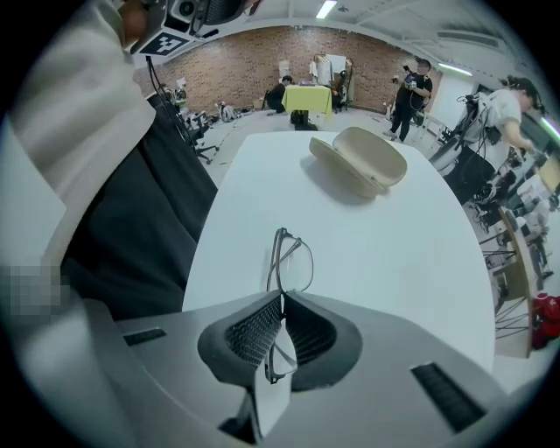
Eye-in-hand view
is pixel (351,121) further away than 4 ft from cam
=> Yes.
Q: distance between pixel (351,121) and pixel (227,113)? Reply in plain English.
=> Measured point to point, pixel (351,121) and pixel (227,113) are 10 ft apart.
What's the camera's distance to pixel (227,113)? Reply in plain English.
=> Pixel (227,113) has a depth from the camera of 9 ft.
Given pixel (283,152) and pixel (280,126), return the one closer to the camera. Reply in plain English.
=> Of the two, pixel (283,152) and pixel (280,126), the one nearest the camera is pixel (283,152).
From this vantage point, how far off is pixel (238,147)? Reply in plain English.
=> Along the camera's viewing axis, pixel (238,147) is 6 ft out.
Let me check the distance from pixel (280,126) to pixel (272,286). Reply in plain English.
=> The straight-line distance between pixel (280,126) and pixel (272,286) is 10 ft.
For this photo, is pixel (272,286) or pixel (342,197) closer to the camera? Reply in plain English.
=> Between pixel (272,286) and pixel (342,197), the lens is nearest to pixel (272,286).
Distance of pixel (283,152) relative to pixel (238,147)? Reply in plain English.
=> Measured point to point, pixel (238,147) and pixel (283,152) are 7 ft apart.
